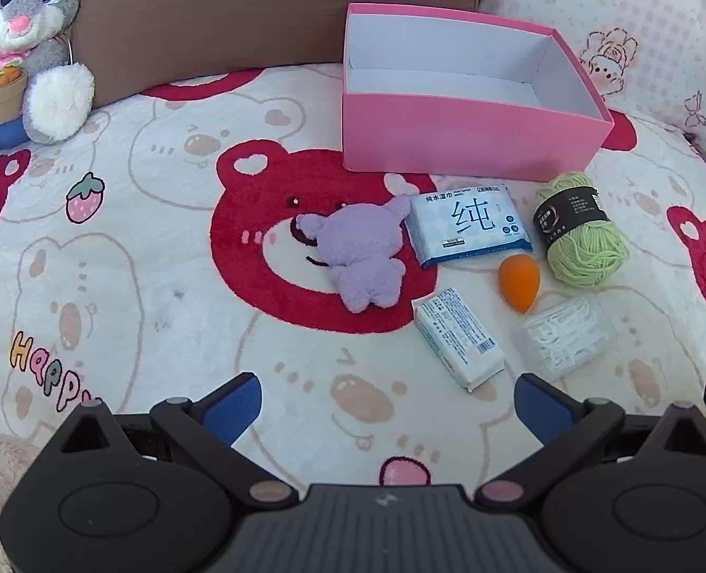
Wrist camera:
I want to know how far the surface at x=661, y=407 is from the camera. Report lengths in millimetres. A rough figure will do. Reply in plain English.
Answer:
Around 292 millimetres.
Now determine: the surface at x=386, y=381 or the blue wet-wipe pack located at x=468, y=223, which is farther from the camera? Reply in plain English.
Answer:
I think the blue wet-wipe pack located at x=468, y=223.
Would you say the empty pink box located at x=465, y=133 sits under 770 millimetres away from the camera?
Answer:
yes
Estimate how far from the lens the purple plush located at x=359, y=255 is. Report lengths in millimetres. A rough figure will do. Reply in plain English.
Answer:
The depth is 340 millimetres.
In the actual world, the white packet located at x=457, y=345 is how far from the orange sponge egg located at x=519, y=282 in millimetres? A rough figure will do. Reply in plain English.
Answer:
Approximately 85 millimetres.
Where along the depth axis is the bear-print blanket located at x=116, y=287, counting from the camera in millimetres? A rough figure will do. Reply in plain English.
Answer:
351 millimetres, roughly.
